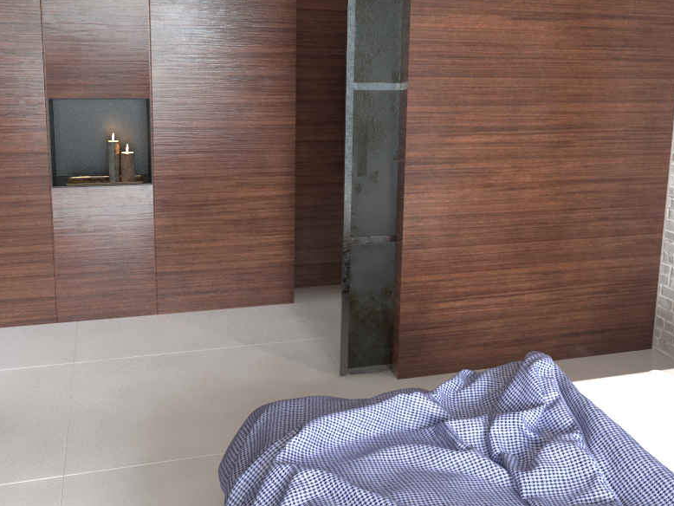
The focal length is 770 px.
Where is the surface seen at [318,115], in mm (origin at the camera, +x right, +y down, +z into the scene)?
(-122, -897, 4949)

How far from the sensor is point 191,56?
4.34m

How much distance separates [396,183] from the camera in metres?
3.69

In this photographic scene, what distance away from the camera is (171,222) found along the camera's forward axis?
457cm

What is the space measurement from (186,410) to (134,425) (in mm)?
242

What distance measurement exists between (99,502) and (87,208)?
2.02 meters

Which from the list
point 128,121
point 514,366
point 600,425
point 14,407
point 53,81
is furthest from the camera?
point 128,121

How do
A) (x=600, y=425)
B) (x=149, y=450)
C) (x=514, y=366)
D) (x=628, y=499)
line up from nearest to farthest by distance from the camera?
(x=628, y=499)
(x=600, y=425)
(x=514, y=366)
(x=149, y=450)

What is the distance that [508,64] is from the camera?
11.8 ft

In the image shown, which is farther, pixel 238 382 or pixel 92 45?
pixel 92 45

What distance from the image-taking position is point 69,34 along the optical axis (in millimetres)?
4137

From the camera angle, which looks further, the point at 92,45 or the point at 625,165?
the point at 92,45

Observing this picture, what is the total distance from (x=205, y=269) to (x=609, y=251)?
2342 mm

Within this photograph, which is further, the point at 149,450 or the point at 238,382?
the point at 238,382

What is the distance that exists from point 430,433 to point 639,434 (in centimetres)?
70

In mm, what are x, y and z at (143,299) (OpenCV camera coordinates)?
(-1155, 272, 4648)

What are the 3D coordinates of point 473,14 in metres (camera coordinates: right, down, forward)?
(0.64, -1.11, 3.47)

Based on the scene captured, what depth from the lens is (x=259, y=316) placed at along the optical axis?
4.69 m

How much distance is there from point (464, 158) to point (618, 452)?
1.90 metres

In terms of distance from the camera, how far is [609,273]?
13.3ft

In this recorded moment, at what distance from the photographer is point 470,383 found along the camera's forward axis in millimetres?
2554

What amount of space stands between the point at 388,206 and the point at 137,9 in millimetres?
1836

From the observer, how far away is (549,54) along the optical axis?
3631mm
